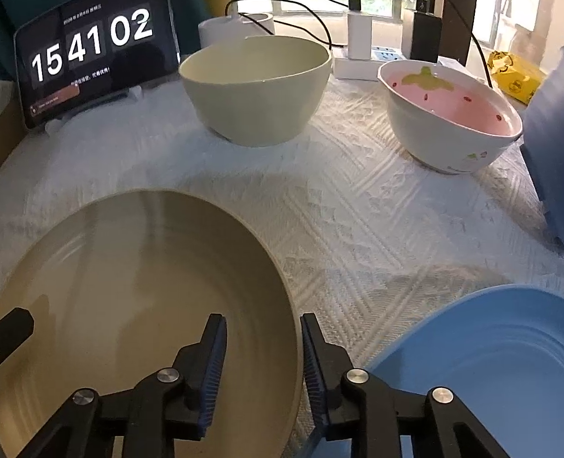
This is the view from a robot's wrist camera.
Depth ordering question: the spot at x=290, y=366 in front of the spot at x=199, y=174 relative to the camera?
A: Yes
B: No

A

I want to know how far the spot at x=51, y=161 is from the camera.
A: 42.3 cm
B: 13.5 cm
C: 74.7 cm
D: 23.9 cm

D

I want to know how far the spot at x=251, y=180 is from the camera.
A: 37.0 cm
B: 19.8 cm

B

the spot at x=357, y=111 vs the spot at x=172, y=409, which is further away
A: the spot at x=357, y=111
B: the spot at x=172, y=409

A

how far apart the spot at x=357, y=111 and the spot at x=277, y=357
A: 9.9 cm
B: 15.0 cm
C: 6.5 cm
D: 22.8 cm

D

What is the true 3D distance from the spot at x=290, y=366 to the spot at x=51, y=161?
A: 15.9 cm
B: 32.3 cm

B

So how far away from us is the spot at x=277, y=357 in this picture?
A: 11.1 cm
B: 6.9 cm

A

